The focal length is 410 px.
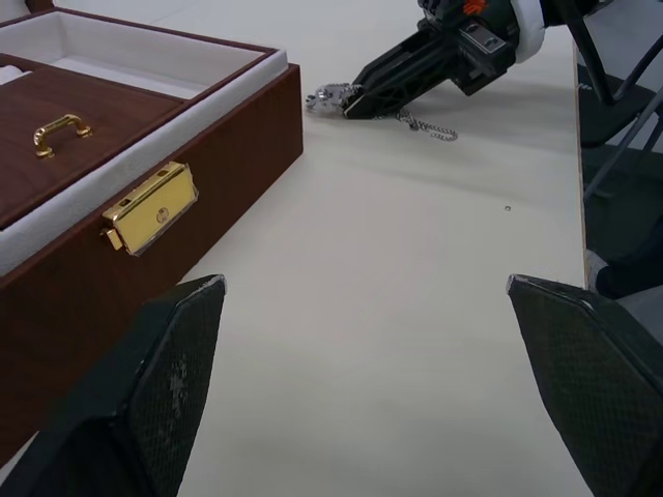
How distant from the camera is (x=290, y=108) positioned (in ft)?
0.698

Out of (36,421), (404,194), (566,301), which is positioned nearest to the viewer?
(566,301)

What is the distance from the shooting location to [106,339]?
0.138 m

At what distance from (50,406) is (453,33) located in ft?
0.805

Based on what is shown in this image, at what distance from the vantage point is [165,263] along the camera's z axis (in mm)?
157

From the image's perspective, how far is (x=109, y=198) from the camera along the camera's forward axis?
12.8 cm

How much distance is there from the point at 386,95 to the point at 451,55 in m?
0.043

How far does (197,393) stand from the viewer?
0.262 ft

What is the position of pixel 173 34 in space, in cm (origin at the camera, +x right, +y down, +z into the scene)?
(-8.2, -11.2, 21.5)

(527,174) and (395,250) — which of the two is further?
(527,174)

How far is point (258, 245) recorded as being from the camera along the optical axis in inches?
7.24

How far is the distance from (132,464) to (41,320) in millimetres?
79

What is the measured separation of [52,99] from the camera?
0.510 feet

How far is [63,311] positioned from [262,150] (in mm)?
114

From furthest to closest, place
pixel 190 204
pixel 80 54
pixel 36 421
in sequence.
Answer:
pixel 80 54 → pixel 190 204 → pixel 36 421

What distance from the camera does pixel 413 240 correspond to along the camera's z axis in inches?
7.26

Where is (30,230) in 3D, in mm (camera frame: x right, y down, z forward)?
(-79, -4, 108)

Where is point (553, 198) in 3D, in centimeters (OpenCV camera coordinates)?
(11.4, -2.5, 20.7)

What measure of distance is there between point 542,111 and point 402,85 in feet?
0.333

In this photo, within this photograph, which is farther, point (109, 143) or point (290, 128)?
point (290, 128)

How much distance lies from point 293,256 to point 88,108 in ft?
0.316

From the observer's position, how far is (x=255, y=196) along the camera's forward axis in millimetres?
206

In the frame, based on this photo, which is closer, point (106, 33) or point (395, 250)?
point (395, 250)
